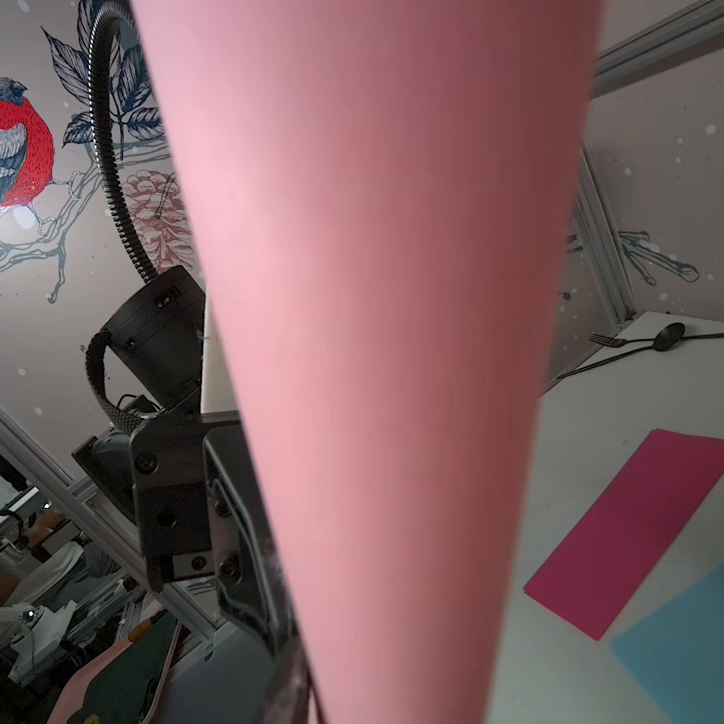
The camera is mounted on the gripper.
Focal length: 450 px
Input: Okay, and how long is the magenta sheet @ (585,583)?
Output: 11.6 inches
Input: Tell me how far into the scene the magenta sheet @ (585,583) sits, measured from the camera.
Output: 21.4 inches
